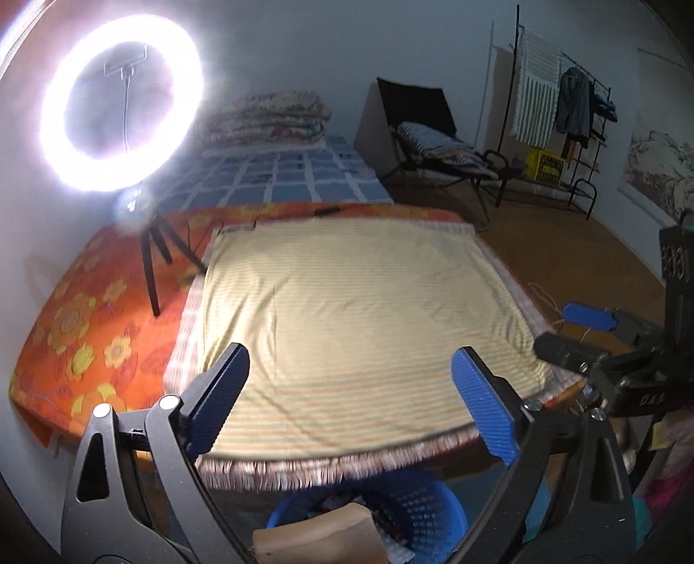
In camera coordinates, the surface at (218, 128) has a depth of 111.5 cm.
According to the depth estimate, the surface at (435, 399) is 30.5 cm from the camera.
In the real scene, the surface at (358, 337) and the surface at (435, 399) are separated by 14.0 cm, point to point.
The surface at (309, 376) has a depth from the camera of 32.0 cm.
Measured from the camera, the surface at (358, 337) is 37.5 cm away.
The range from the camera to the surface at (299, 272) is 47.0 cm.
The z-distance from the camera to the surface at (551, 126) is 144.7 cm.
